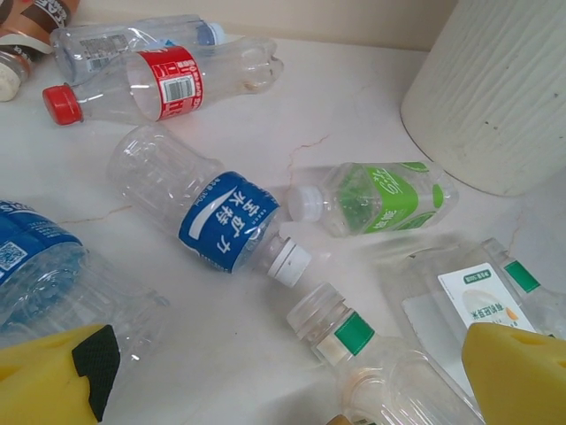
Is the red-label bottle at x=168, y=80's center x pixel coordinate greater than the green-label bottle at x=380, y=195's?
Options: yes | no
no

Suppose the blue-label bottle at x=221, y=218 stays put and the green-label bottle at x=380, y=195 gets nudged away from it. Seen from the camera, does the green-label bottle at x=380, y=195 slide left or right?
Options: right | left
right

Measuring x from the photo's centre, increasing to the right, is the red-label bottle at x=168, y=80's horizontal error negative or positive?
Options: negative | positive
negative

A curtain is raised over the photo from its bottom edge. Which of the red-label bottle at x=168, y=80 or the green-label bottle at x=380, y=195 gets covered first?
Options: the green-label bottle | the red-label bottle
the green-label bottle

